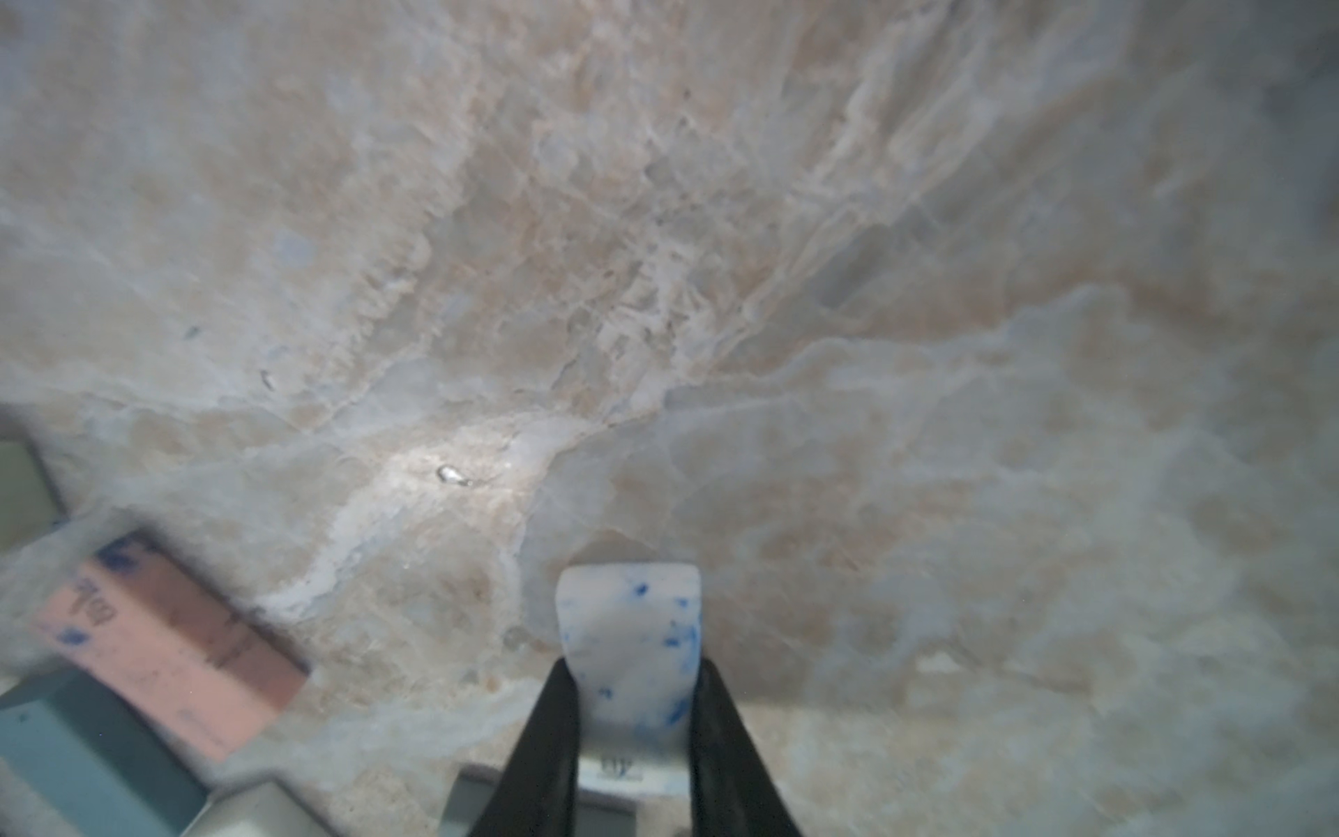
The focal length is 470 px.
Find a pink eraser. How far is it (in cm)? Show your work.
Pixel: (132, 620)
Edge pixels: (127, 700), (214, 596)
Size in the image = sqrt((214 - 127)^2 + (700 - 596)^2) = 136 px
True size ≈ 2.6 cm
Depth = focal length * true size / size in the image = 470 * 2.6 / 136 = 9.0 cm
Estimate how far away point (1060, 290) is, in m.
0.071
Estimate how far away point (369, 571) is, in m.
0.094
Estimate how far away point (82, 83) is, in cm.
6.8
